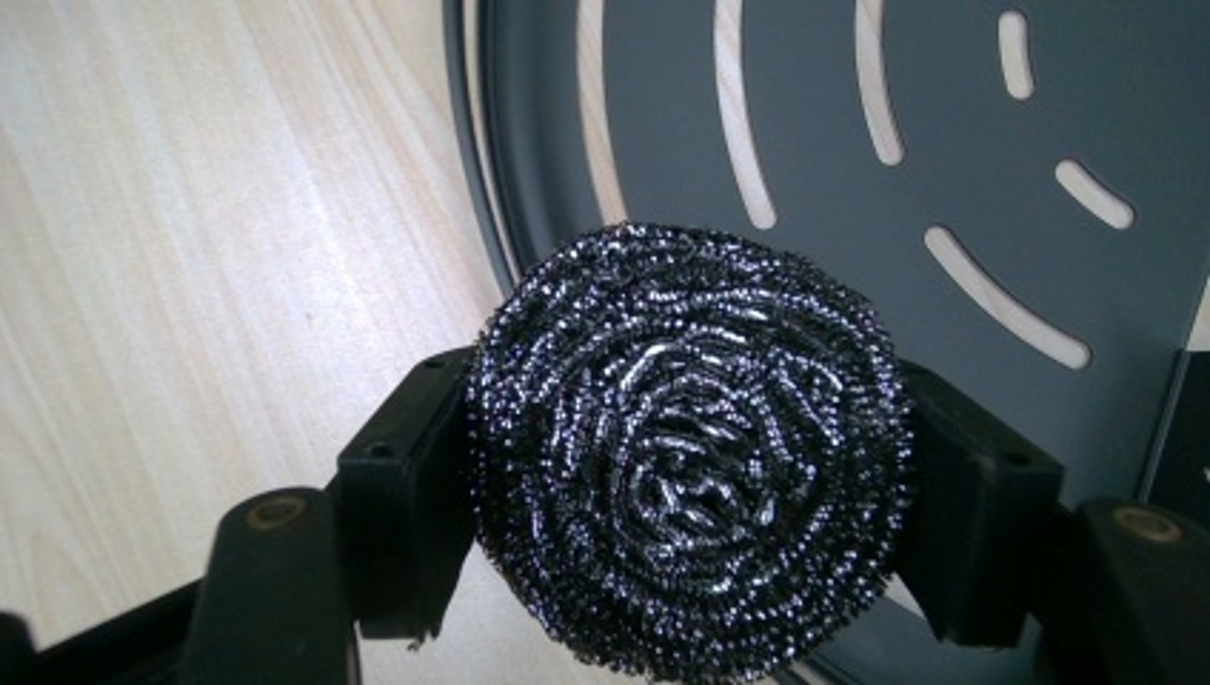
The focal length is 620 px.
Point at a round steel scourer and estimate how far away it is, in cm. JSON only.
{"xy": [692, 463], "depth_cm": 6.3}
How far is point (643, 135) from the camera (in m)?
0.18
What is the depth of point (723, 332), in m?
0.06
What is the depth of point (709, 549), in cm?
6.3
